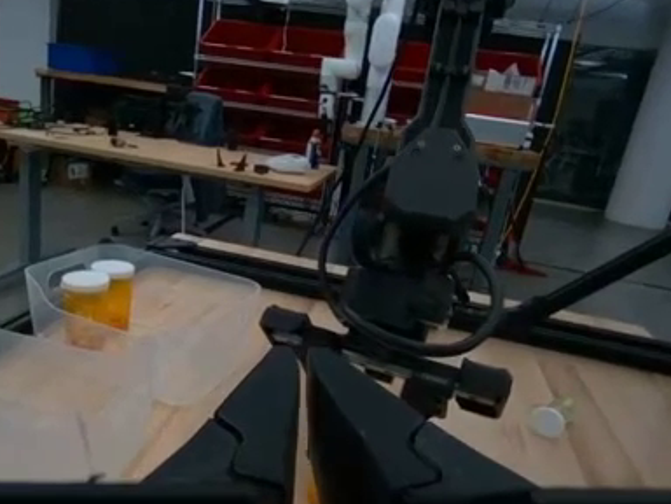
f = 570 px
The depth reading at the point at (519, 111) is 8.2ft.
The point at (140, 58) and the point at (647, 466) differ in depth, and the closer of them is the point at (647, 466).
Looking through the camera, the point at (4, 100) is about 14.6ft away.
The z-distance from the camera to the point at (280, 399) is 0.3ft.
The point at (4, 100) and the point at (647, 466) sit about 17.0ft from each other.
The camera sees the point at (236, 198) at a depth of 11.7ft.
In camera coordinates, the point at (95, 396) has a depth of 1.5ft.
